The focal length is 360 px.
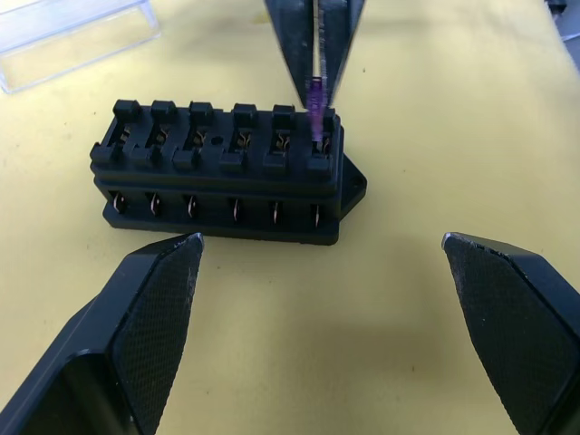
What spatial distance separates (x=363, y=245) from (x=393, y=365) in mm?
42

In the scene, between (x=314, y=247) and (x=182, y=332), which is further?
(x=314, y=247)

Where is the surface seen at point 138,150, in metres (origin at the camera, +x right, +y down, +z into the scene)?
(-0.052, -0.022, 0.121)

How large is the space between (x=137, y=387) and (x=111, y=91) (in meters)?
0.165

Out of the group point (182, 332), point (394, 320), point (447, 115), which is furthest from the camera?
point (447, 115)

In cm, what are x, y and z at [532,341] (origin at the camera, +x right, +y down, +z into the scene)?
(4.5, 2.4, 6.6)

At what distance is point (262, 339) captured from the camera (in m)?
0.116

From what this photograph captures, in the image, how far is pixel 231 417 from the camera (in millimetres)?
105

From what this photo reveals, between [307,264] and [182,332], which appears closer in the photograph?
[182,332]

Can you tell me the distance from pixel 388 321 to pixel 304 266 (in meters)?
0.034

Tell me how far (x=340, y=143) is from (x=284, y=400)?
0.086 metres

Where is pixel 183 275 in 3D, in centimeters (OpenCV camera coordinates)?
(-2.6, 1.5, 8.7)

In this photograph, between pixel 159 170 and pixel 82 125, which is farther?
pixel 82 125

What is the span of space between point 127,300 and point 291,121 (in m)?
0.080

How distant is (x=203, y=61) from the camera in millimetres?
189

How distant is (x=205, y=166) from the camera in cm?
12.1

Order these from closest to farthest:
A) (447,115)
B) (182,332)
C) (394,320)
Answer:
(182,332), (394,320), (447,115)

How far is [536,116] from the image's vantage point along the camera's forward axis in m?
0.161

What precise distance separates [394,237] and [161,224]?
87 millimetres

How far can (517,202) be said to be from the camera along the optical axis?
0.135 metres

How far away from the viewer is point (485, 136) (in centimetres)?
15.5

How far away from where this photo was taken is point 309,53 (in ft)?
0.354

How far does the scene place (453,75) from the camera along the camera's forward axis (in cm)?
17.7
